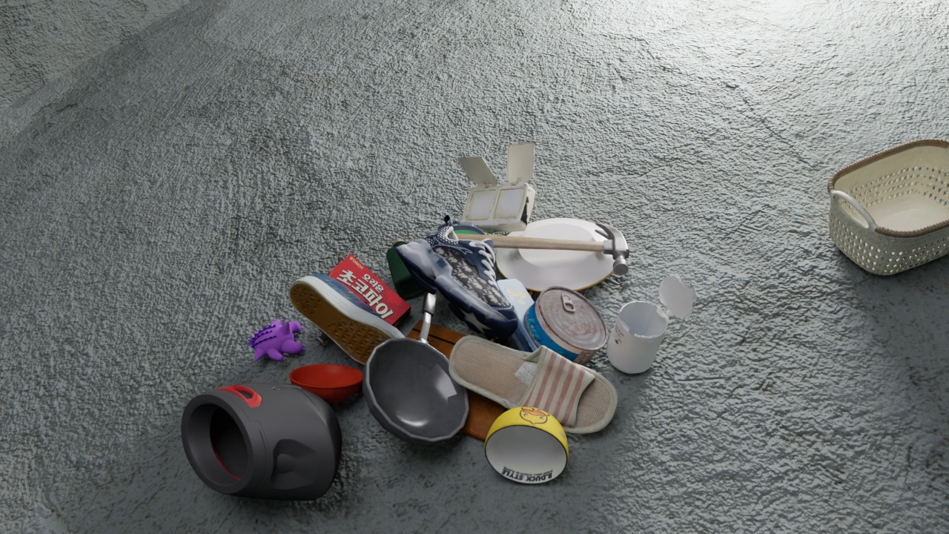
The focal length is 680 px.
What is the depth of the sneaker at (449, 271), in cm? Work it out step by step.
Edge pixels: (403, 244), (510, 336)
Physical size across the line of sight ≈ 23.0 cm
Size in the image = √((510 − 403)² + (336 − 244)²) = 141 px
Depth = focal length × physical size / size in the image = 680 × 23.0 / 141 = 110.9 cm
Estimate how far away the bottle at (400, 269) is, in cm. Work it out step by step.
Edge pixels: (394, 241), (416, 298)
Physical size across the line of sight ≈ 11.6 cm
Size in the image = √((416 − 394)² + (298 − 241)²) = 61 px
Depth = focal length × physical size / size in the image = 680 × 11.6 / 61 = 129.3 cm
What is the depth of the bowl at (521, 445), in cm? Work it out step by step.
Edge pixels: (484, 445), (568, 445)
Physical size across the line of sight ≈ 12.0 cm
Size in the image = 568 − 484 = 84 px
Depth = focal length × physical size / size in the image = 680 × 12.0 / 84 = 97.1 cm
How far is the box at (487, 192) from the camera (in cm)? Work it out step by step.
Edge pixels: (510, 144), (510, 232)
Physical size across the line of sight ≈ 17.1 cm
Size in the image = 232 − 144 = 88 px
Depth = focal length × physical size / size in the image = 680 × 17.1 / 88 = 132.1 cm
